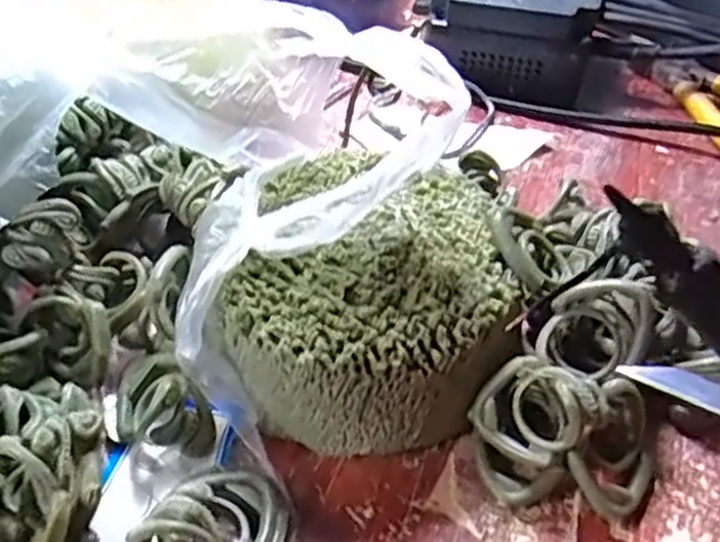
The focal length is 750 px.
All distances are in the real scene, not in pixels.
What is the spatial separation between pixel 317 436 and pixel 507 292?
0.074 m

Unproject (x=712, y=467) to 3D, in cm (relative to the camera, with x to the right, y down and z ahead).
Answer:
(10.9, 6.1, 23.1)

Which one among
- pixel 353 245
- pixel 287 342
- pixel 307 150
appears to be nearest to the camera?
pixel 287 342

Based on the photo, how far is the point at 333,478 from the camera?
0.229 m

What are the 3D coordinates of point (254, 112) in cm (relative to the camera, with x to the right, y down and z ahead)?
(-3.4, -5.1, 24.2)

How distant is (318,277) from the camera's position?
0.753ft

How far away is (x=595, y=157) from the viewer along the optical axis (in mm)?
346

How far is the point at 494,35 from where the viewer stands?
35.5 cm

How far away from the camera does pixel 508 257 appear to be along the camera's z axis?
23.6 centimetres

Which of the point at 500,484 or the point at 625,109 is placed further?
the point at 625,109

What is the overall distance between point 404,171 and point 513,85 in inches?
6.59

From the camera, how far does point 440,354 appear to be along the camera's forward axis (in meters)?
0.216

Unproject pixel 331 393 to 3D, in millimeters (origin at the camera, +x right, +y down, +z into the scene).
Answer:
(-8, 36, 218)

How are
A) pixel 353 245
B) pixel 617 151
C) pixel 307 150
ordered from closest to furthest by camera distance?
pixel 353 245 → pixel 307 150 → pixel 617 151

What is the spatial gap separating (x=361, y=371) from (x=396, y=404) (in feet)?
0.057

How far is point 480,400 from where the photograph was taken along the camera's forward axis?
0.229 m

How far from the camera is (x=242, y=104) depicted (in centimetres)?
24.1

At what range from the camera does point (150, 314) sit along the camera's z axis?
0.811 feet

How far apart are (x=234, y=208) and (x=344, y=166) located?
1.86 inches

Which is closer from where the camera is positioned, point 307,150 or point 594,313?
point 594,313

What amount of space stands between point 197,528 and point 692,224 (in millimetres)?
236

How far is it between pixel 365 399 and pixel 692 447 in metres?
0.106

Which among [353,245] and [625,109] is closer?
[353,245]
